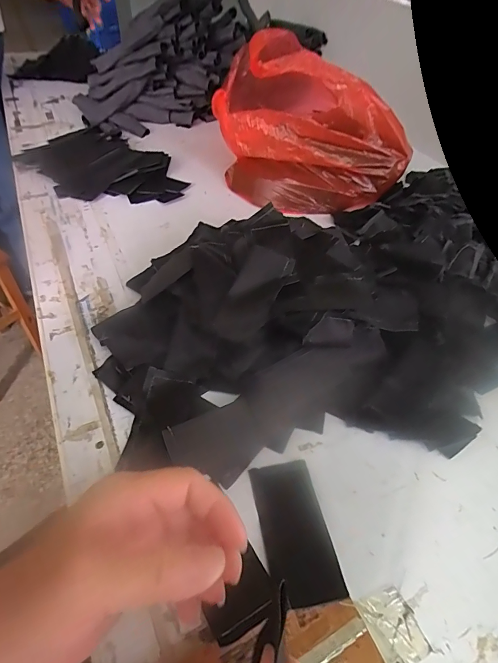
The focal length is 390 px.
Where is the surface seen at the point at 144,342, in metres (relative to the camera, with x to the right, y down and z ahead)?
(-0.117, 0.012, 0.433)

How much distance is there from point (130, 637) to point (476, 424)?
367mm

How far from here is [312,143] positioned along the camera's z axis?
2.091 ft

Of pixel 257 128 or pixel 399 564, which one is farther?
pixel 257 128

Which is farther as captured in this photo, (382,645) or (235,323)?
(235,323)

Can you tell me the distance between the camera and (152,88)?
92.3 cm

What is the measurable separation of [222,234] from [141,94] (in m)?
0.660

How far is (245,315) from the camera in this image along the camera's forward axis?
41.4 cm

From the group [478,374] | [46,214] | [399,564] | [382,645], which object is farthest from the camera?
[46,214]

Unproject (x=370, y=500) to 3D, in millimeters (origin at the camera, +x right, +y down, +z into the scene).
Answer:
(112, 156, 355)

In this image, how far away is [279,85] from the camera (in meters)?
0.984

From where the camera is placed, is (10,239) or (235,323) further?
(10,239)

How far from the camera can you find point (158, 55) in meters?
0.874

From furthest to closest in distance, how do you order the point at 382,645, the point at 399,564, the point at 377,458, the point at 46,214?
1. the point at 46,214
2. the point at 377,458
3. the point at 399,564
4. the point at 382,645

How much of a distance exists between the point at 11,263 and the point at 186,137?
56.0 centimetres

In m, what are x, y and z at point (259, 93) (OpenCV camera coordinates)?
(0.026, -0.590, 0.956)

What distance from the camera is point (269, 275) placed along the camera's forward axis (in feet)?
1.420

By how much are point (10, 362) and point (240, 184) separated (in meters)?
1.139

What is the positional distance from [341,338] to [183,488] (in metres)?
0.282

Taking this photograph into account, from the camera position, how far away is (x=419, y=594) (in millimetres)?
306

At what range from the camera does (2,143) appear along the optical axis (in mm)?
866

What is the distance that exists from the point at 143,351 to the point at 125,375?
0.034 meters

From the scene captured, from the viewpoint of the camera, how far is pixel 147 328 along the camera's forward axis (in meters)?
0.443
